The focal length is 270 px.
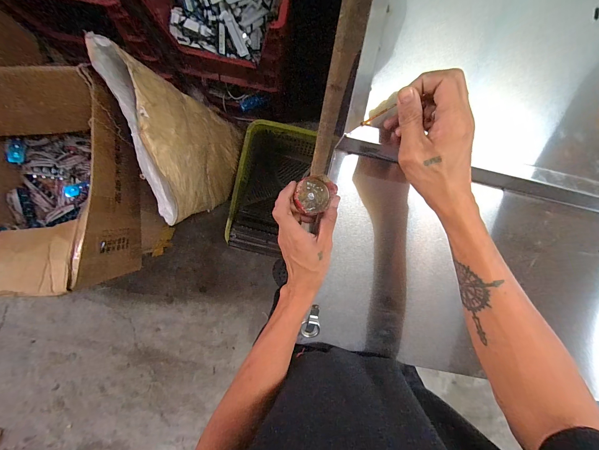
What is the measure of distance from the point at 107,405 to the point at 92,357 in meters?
0.229

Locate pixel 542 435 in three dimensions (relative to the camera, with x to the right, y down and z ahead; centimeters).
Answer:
(22.8, 19.8, 25.2)

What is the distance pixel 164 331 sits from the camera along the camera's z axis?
49.21 inches

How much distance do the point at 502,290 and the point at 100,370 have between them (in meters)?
1.579

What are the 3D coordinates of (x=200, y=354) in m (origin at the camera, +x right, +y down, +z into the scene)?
(-0.469, 0.612, 1.267)

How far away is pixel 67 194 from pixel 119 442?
3.770ft

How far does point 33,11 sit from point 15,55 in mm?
138

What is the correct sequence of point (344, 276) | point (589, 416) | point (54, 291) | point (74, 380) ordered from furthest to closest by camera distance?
point (74, 380), point (54, 291), point (344, 276), point (589, 416)

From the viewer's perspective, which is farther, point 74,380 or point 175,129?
point 74,380

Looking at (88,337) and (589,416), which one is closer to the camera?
(589,416)

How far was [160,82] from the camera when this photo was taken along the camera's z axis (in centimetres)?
75.8

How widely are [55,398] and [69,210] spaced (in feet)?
2.949

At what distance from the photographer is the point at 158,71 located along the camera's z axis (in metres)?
0.908

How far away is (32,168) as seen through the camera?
2.999 feet

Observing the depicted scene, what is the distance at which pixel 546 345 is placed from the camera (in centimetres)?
26.3

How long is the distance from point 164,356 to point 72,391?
16.03 inches

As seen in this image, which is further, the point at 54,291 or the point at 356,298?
the point at 54,291

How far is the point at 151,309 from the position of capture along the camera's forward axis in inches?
49.00

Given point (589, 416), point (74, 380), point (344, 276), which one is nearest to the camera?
point (589, 416)

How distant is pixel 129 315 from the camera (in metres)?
1.225

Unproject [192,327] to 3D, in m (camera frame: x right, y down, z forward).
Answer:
(-0.508, 0.486, 1.271)

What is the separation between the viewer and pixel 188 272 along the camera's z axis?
4.126 ft

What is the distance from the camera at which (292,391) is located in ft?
1.135
